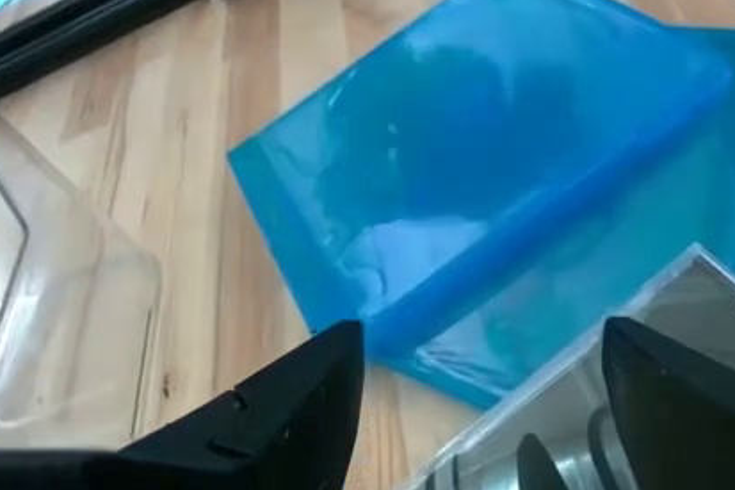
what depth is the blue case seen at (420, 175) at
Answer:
roughly 9.3 inches
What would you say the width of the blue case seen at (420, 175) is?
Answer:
roughly 7.2 inches
